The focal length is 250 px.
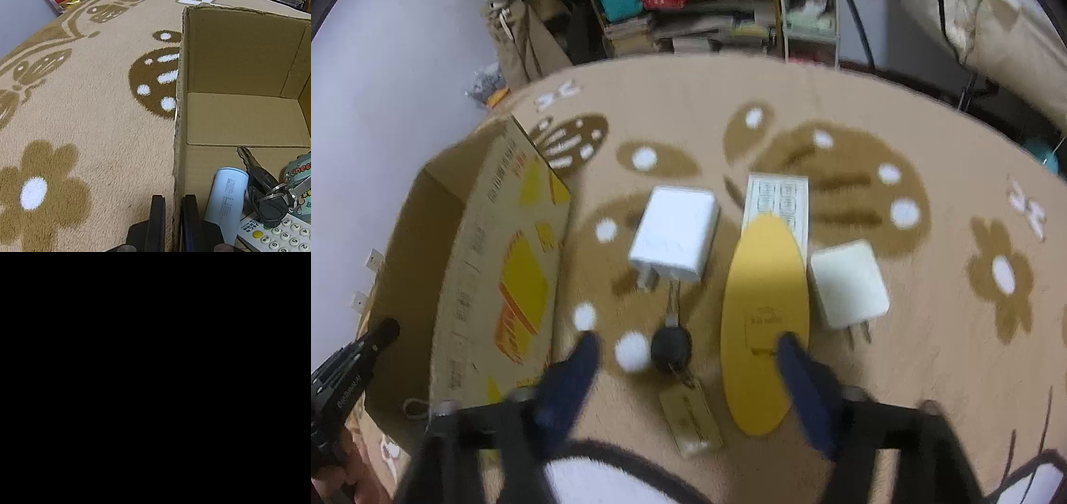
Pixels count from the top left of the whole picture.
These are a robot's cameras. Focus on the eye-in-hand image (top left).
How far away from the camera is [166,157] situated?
0.22m

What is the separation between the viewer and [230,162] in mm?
215

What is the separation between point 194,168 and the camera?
0.703ft

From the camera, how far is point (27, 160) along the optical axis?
0.774ft

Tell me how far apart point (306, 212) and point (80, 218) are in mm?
184

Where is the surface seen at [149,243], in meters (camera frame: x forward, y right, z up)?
(0.084, -0.003, -0.043)

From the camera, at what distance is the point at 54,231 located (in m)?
0.19

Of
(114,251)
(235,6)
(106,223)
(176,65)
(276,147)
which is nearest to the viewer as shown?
(114,251)

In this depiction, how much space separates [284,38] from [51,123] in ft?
0.84

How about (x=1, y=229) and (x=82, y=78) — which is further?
(x=82, y=78)

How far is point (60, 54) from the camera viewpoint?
363 mm

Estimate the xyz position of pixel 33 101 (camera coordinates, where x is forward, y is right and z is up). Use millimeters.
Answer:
(297, -161, 34)

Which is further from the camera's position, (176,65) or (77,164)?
(176,65)

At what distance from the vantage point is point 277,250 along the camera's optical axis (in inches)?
5.41

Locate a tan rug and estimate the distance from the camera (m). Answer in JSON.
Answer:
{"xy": [56, 126], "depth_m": 0.262}

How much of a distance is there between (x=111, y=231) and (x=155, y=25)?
1.043 feet

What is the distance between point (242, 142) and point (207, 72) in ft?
0.26

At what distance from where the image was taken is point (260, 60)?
0.22 m
